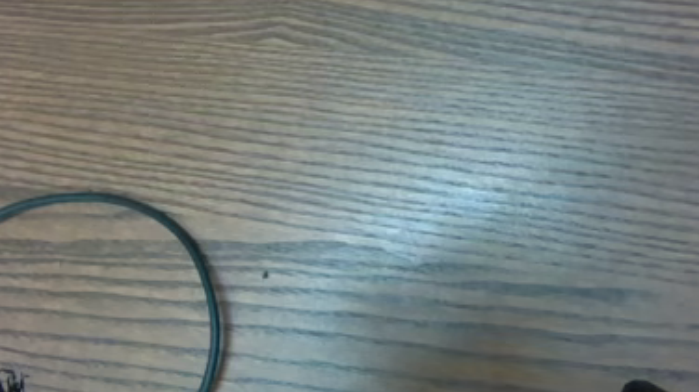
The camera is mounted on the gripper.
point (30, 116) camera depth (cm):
27.9
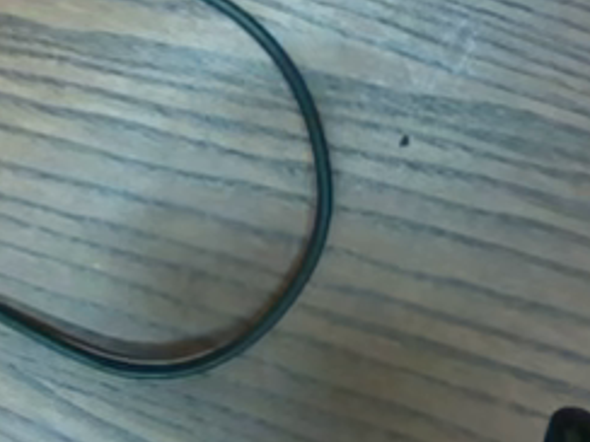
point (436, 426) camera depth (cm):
22.7
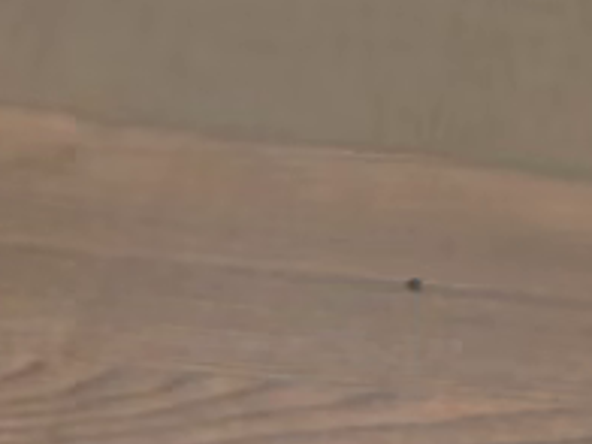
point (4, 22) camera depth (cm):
59.3
